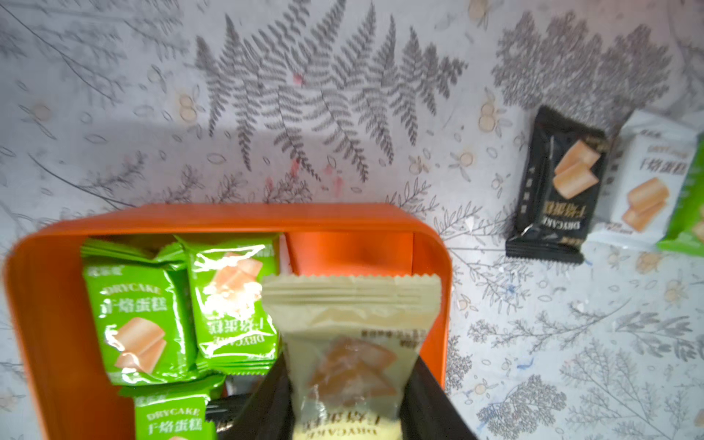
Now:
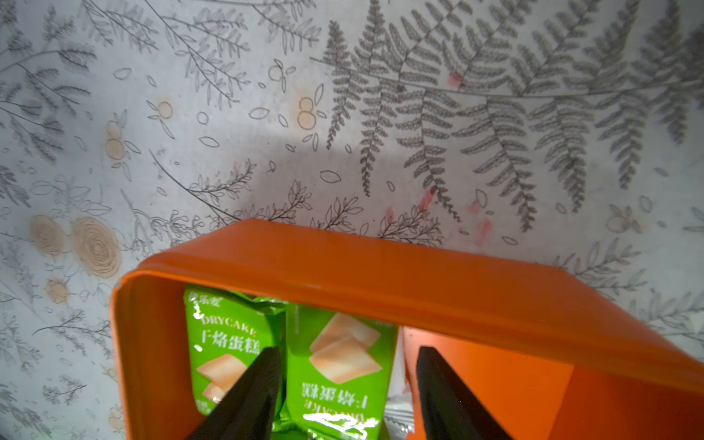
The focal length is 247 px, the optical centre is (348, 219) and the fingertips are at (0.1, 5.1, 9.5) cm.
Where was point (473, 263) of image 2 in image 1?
[334, 208]
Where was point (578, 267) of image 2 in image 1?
[400, 201]
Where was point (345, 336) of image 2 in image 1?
[236, 272]
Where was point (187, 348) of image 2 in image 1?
[93, 324]
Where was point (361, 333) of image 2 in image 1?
[248, 266]
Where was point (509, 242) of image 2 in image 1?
[356, 191]
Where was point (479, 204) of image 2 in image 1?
[331, 166]
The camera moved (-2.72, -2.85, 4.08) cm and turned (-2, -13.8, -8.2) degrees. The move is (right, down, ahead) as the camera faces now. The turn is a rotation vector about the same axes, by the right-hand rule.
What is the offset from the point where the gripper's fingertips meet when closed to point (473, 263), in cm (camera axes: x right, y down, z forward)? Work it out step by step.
Same point in image 1: (334, 208)
Lens distortion: small
Without the rotation = (334, 208) rotated by (2, 13.8, 8.2) degrees = (396, 201)
Parallax in x = 396 - 473 = -77 px
Pixels from centre = 396 - 348 = 48 px
Depth = (focal length * move right - pixels from centre * move ahead) / parallax = (247 * (-2.72) - 48 * 4.08) / (-77) = (-671.84 - 195.84) / (-77) = -867.68 / (-77) = 11.3 cm
Right of the camera = (x - centre x) * depth / focal length = (473 - 348) * 11.3 / 247 = 5.7 cm
Down from the camera = (y - centre y) * depth / focal length = (263 - 219) * 11.3 / 247 = 2.0 cm
Offset = (right, down, depth) - fingertips = (5.7, 2.0, 11.3) - (0.1, 5.1, 9.5) = (5.6, -3.1, 1.8) cm
Between the fingers? no
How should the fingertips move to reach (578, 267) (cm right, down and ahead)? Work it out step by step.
Same point in image 1: (400, 201)
Lens distortion: small
Without the rotation = (400, 201) rotated by (2, 13.8, 8.2) degrees = (470, 203)
Parallax in x = 470 - 578 = -108 px
Pixels from centre = 470 - 348 = 122 px
Depth = (focal length * move right - pixels from centre * move ahead) / parallax = (247 * (-2.72) - 122 * 4.08) / (-108) = (-671.84 - 497.76) / (-108) = -1169.6 / (-108) = 10.8 cm
Right of the camera = (x - centre x) * depth / focal length = (578 - 348) * 10.8 / 247 = 10.1 cm
Down from the camera = (y - centre y) * depth / focal length = (267 - 219) * 10.8 / 247 = 2.1 cm
Offset = (right, down, depth) - fingertips = (10.1, 2.1, 10.8) - (0.1, 5.1, 9.5) = (10.0, -3.0, 1.3) cm
Between the fingers? no
